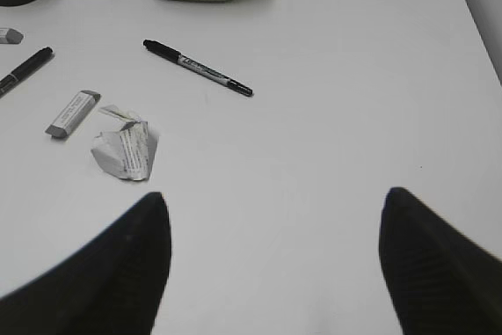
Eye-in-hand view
Input: Check the length of the eraser.
Output: 5.7 centimeters
Input: Ranking the pen and the waste paper by distance from the camera, which comes out farther?
Output: the pen
Input: Say the depth of the eraser.
Output: 40.9 centimeters
